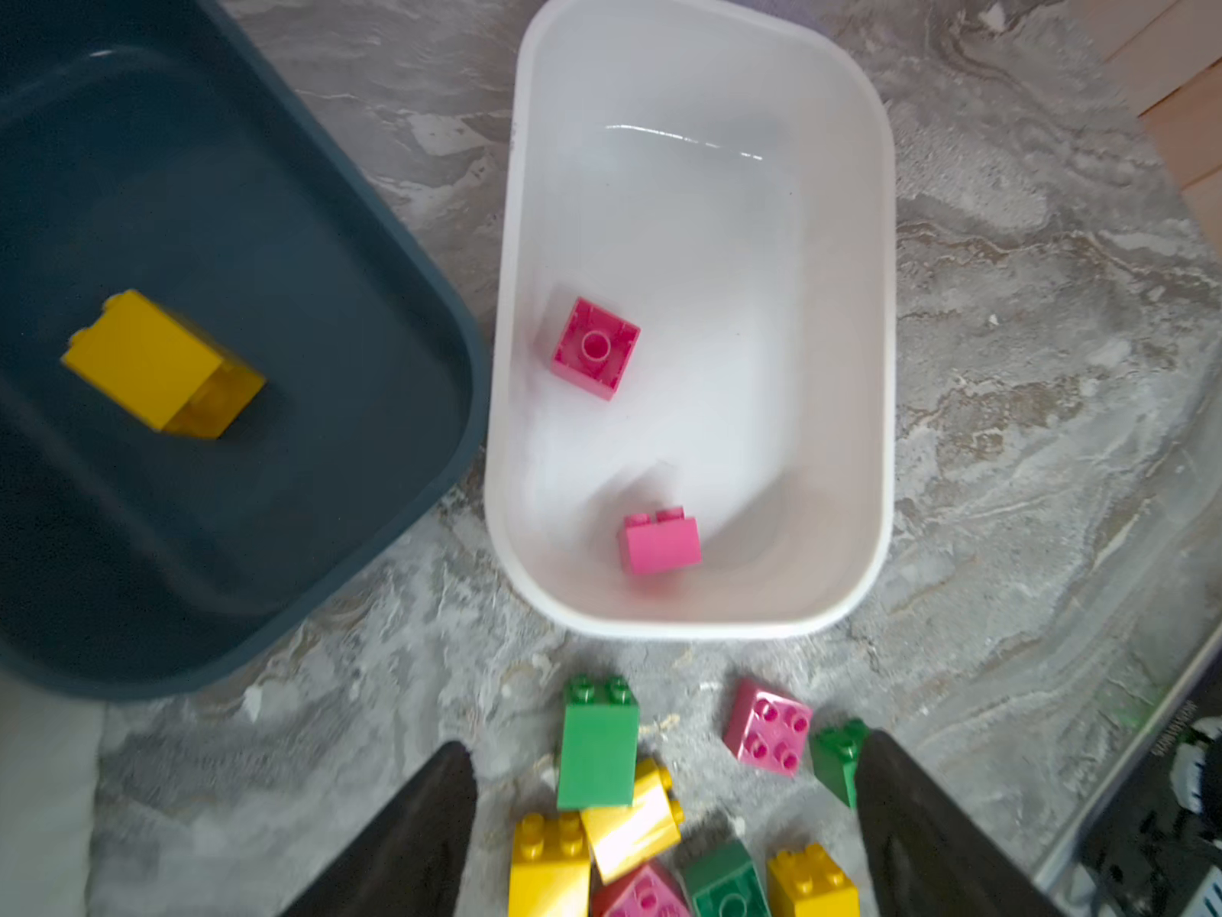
What is the distance between the camera and the green brick at (600, 720)? Roughly is fine.
Maybe 8 inches.
Depth reading at the green lego at (722, 886)? Roughly is fine.
9 inches.
2 inches wide hole, the pink lego at (768, 717) pass or not
Write 1 for yes and 0 for no.
1
